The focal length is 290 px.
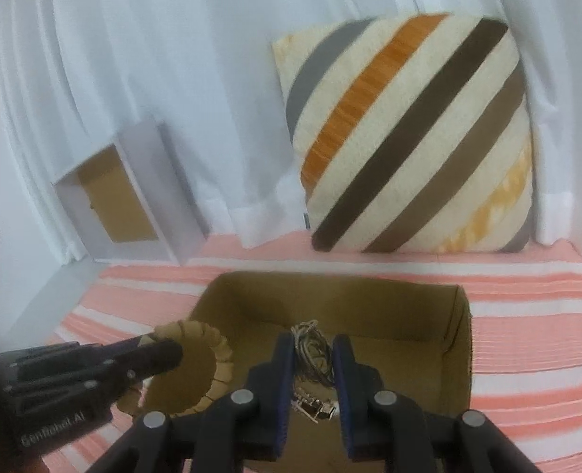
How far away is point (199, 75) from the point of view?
1.405 feet

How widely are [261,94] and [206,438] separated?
19.08 inches

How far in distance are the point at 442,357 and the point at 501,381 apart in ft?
0.253

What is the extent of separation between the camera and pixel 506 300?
300 millimetres

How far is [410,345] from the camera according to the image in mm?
296

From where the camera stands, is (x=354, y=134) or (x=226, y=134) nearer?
(x=354, y=134)

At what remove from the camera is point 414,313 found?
0.276 meters

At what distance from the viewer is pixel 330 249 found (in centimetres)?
49.3

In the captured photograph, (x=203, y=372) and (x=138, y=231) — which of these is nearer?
(x=203, y=372)

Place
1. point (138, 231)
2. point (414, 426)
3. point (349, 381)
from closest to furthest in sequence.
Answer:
point (414, 426), point (349, 381), point (138, 231)

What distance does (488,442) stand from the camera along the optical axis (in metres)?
0.045

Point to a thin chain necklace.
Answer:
(313,348)

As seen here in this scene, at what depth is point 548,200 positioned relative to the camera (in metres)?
0.316

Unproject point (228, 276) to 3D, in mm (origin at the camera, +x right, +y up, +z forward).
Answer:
(-77, -48, 347)

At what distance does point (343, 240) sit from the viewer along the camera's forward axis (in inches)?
18.39

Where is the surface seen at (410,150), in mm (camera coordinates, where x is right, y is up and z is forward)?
(156, 118, 352)

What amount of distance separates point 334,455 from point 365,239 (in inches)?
12.52

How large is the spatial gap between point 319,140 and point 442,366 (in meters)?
0.341
